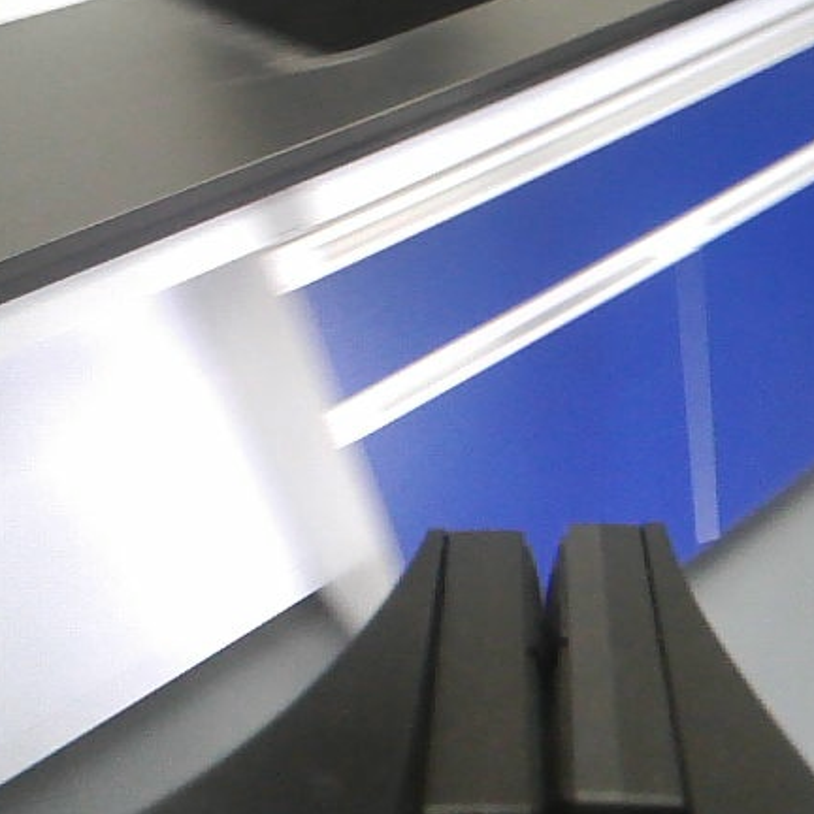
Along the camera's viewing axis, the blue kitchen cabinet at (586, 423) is 87.4 centimetres out.
